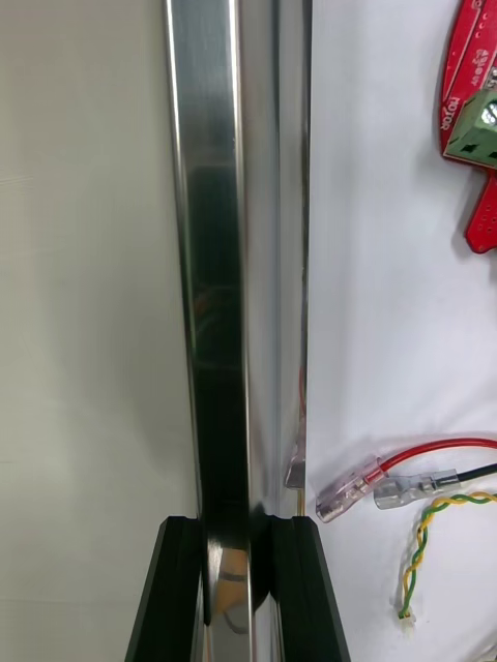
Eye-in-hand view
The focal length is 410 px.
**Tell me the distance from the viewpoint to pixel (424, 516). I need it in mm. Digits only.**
120

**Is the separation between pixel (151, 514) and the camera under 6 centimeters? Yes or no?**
No.

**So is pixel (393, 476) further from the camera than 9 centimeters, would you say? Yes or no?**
Yes.

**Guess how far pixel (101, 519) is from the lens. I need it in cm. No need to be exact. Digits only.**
13

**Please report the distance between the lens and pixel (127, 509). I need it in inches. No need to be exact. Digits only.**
5

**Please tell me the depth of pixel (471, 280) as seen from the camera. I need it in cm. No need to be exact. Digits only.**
10

